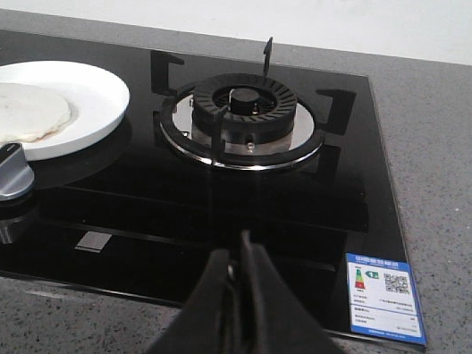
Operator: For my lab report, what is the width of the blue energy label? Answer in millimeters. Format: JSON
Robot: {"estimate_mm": 48}
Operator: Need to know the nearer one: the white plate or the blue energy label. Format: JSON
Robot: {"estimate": "blue energy label"}
